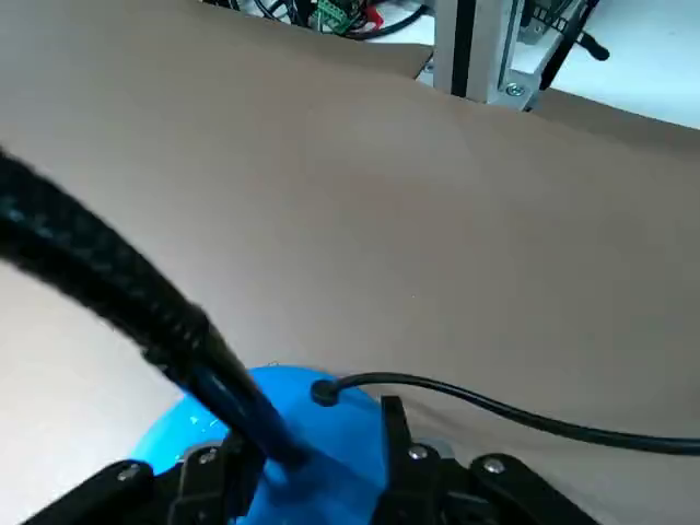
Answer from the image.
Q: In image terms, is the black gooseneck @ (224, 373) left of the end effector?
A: yes
